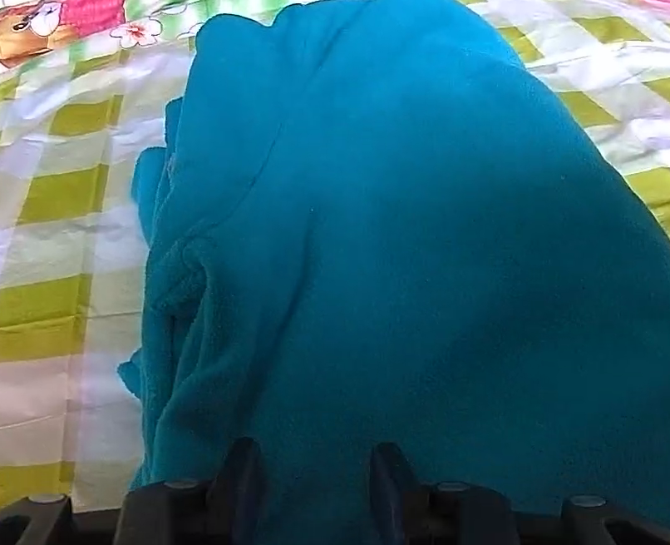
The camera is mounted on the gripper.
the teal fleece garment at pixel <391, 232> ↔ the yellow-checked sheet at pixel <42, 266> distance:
19.8 cm
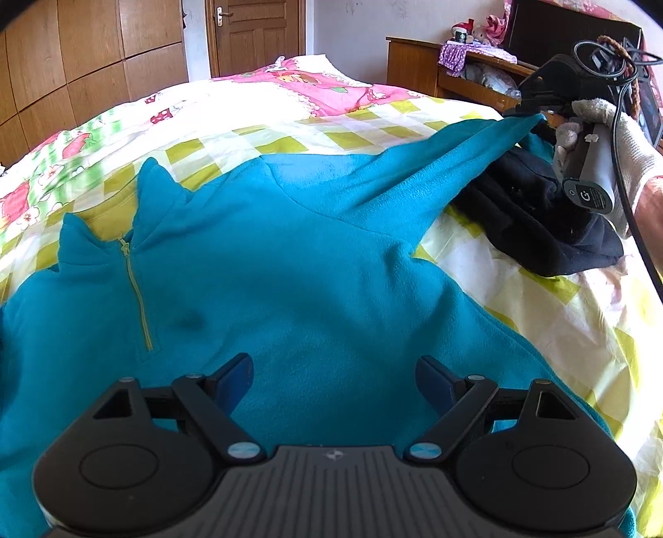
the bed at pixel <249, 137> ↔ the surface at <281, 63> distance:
79.8 cm
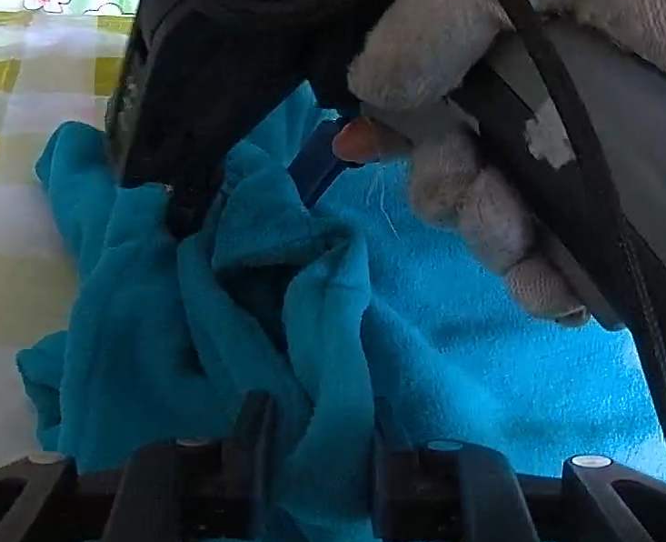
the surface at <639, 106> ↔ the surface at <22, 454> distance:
20.5 cm
